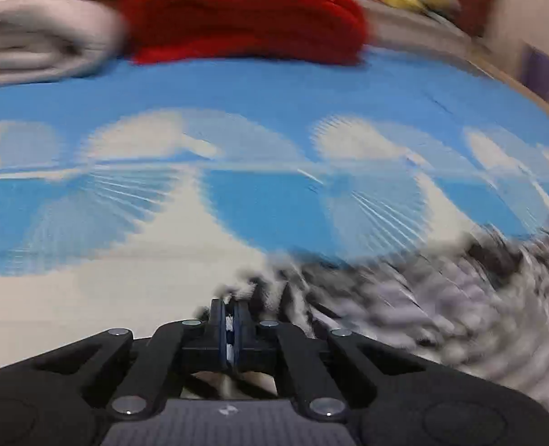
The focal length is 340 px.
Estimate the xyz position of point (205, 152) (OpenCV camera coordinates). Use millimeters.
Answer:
(-79, -82, 374)

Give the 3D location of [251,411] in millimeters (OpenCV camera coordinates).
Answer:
(-4, 38, 59)

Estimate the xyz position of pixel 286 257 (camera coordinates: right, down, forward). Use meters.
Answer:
(0.010, 0.028, 0.274)

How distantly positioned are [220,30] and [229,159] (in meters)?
0.39

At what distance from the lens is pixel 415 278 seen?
0.852 ft

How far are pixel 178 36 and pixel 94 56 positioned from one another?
172 mm

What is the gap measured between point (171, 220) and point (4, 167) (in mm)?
255

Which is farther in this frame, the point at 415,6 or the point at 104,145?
the point at 415,6

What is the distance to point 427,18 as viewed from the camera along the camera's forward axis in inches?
42.09

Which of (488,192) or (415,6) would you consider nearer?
(488,192)

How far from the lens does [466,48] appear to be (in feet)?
3.76

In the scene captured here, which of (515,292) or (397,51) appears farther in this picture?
(397,51)

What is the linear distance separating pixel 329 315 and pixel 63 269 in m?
0.21

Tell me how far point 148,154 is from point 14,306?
22.7 centimetres

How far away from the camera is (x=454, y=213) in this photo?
351 millimetres

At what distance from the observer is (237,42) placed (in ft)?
2.00

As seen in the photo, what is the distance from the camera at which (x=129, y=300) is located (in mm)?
222

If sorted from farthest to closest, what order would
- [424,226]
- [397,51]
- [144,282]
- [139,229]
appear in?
[397,51]
[424,226]
[139,229]
[144,282]

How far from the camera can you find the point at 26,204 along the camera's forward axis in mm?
274

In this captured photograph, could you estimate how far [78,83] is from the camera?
50.9cm

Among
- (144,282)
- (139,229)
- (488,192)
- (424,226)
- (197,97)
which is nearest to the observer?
(144,282)

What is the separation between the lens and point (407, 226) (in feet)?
1.06

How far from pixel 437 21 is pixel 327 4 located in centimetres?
88.1
